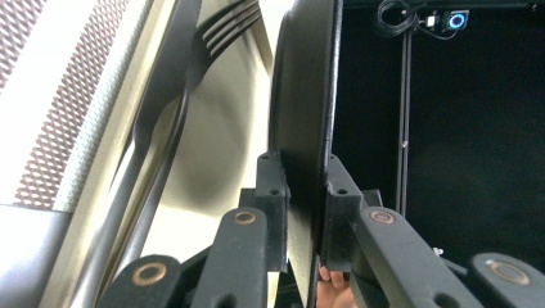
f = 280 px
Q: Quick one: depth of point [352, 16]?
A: 132.5 centimeters.
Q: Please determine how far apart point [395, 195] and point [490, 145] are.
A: 43.1 centimeters.
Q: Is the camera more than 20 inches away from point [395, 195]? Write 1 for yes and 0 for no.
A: 1
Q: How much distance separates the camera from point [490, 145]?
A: 111.8 centimeters.
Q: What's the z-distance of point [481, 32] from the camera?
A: 123.5 centimeters.
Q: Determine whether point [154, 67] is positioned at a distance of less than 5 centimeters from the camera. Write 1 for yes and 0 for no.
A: 0
